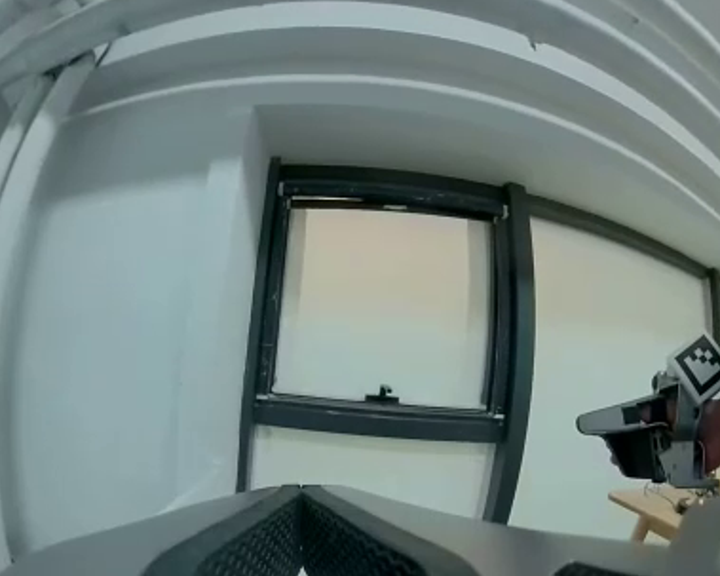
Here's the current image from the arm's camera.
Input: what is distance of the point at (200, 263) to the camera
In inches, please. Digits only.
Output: 24
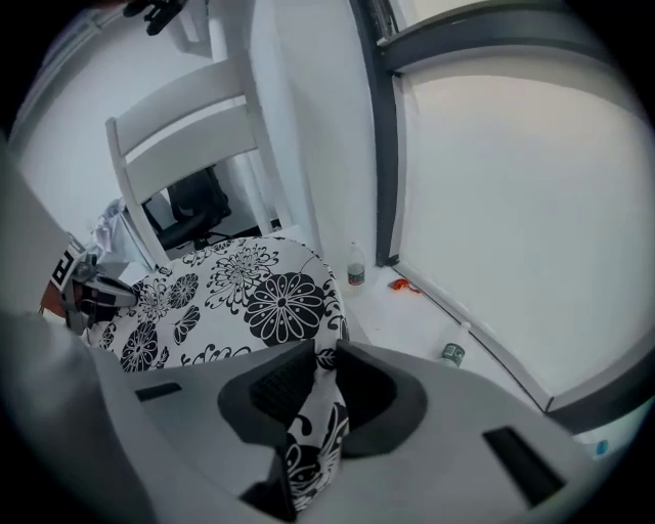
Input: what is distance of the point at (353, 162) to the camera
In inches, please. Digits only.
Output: 17
